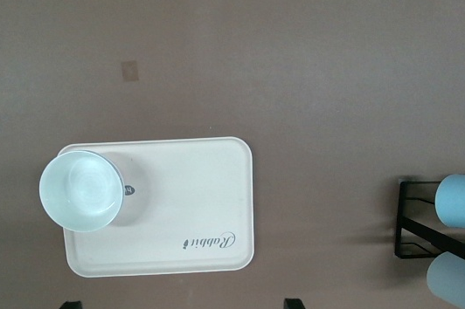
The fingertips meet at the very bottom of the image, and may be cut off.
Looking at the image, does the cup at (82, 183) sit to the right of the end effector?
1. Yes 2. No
2. No
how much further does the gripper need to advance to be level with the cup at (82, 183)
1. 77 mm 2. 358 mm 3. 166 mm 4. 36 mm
2. 358 mm
